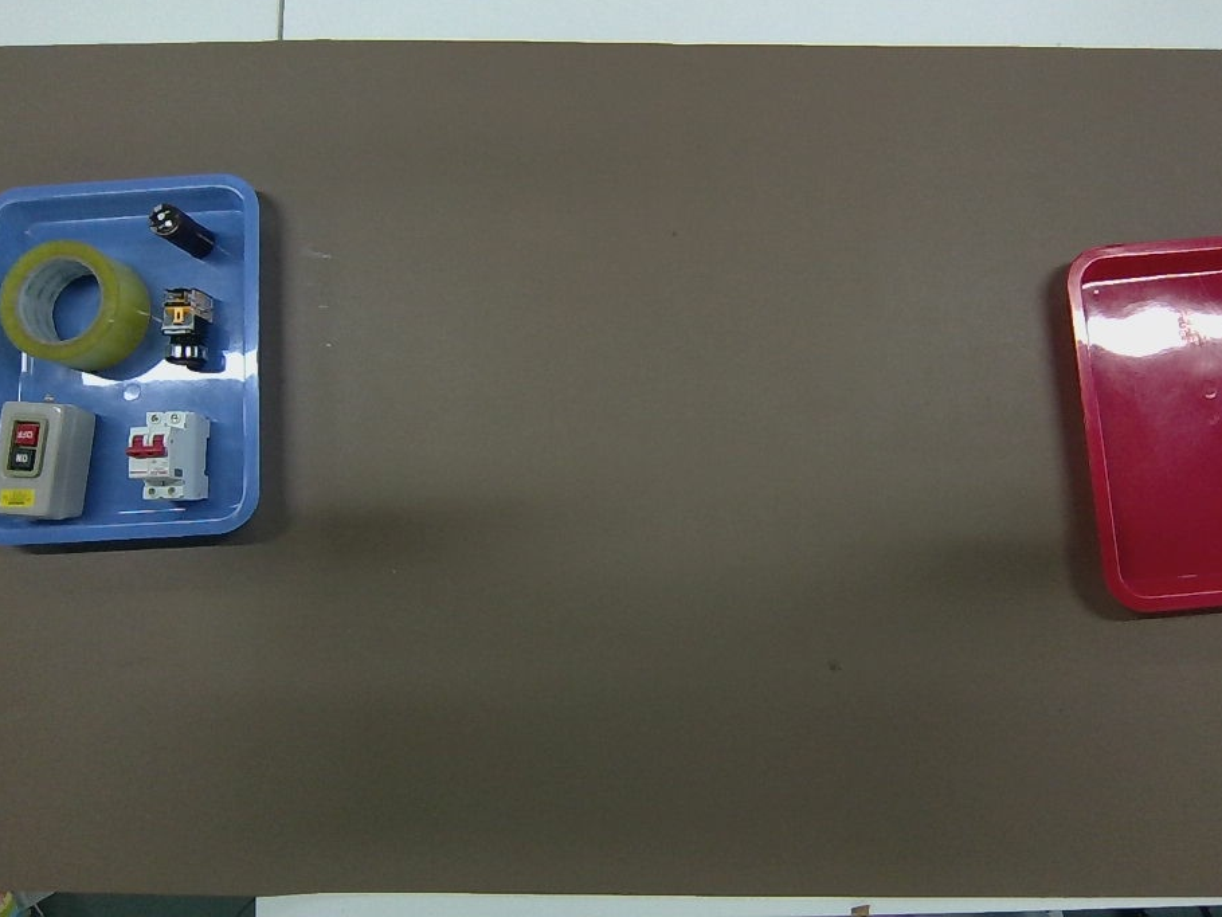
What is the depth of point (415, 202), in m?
0.882
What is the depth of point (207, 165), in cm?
88.4
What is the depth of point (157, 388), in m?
0.853
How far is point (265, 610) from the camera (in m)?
0.837
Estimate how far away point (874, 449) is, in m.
0.851
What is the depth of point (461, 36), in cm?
90.3
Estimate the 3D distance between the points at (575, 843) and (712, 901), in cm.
13.1
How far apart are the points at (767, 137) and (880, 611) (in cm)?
46.0
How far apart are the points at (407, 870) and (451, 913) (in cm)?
5.4
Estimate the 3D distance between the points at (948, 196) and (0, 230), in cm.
89.3
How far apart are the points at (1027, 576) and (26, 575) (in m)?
0.917
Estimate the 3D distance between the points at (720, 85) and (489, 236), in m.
0.267
